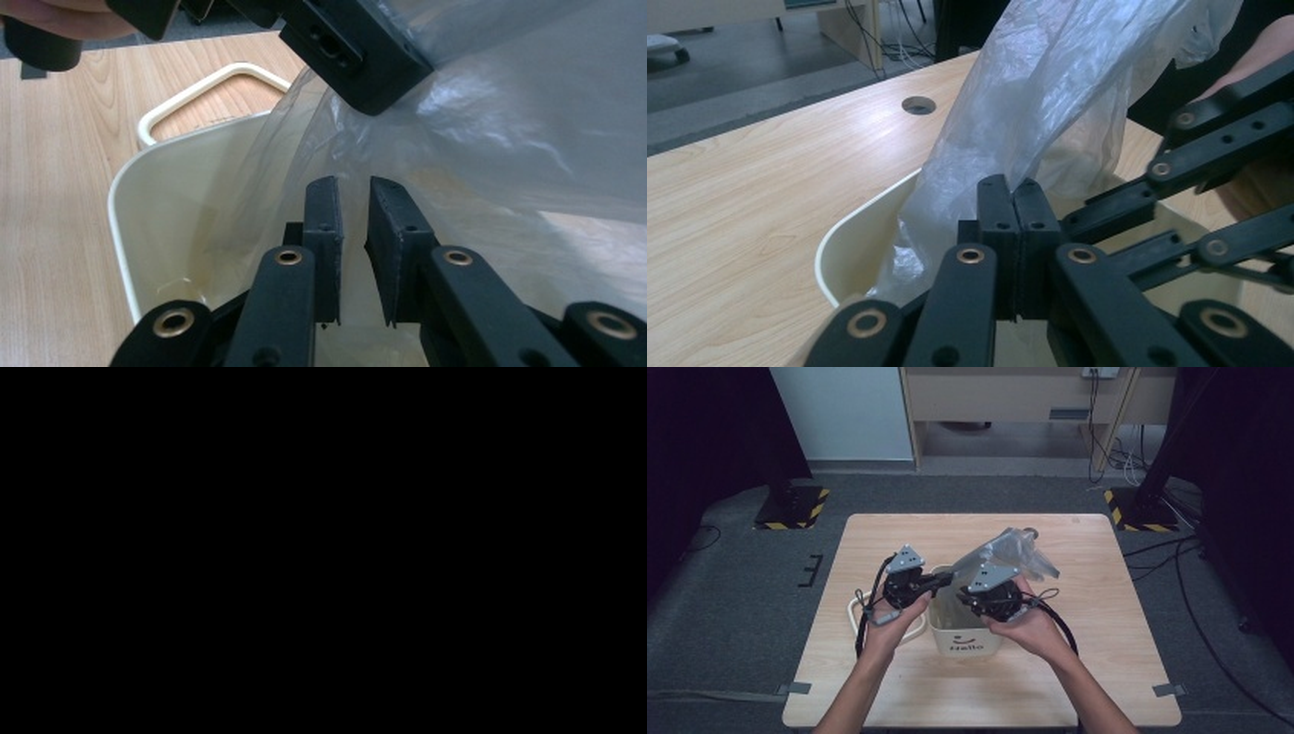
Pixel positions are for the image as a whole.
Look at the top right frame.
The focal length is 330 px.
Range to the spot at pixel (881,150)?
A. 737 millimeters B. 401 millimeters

B.

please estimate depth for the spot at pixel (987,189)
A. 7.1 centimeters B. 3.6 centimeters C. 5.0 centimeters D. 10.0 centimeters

D.

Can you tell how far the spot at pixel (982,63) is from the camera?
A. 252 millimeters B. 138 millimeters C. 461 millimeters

B.

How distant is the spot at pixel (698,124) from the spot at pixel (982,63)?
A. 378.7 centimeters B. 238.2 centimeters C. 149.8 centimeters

C.

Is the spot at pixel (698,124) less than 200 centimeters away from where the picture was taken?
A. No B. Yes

B.

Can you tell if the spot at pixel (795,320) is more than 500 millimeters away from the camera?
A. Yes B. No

B.

